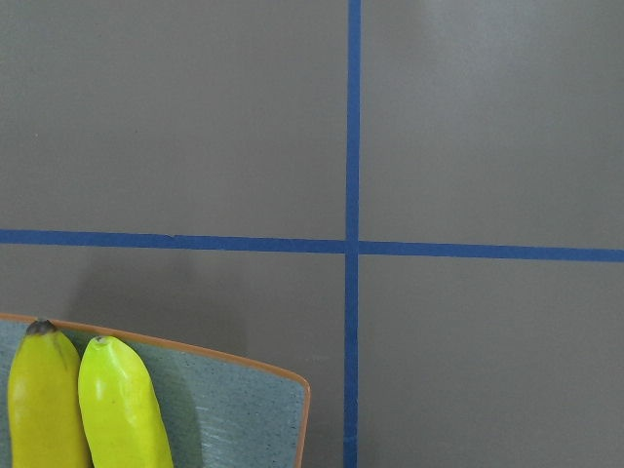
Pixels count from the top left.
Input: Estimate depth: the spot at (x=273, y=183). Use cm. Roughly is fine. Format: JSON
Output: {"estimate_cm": 35}
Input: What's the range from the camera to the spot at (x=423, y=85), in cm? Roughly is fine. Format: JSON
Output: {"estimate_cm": 37}
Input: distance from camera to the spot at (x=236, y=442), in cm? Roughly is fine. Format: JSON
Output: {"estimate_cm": 27}
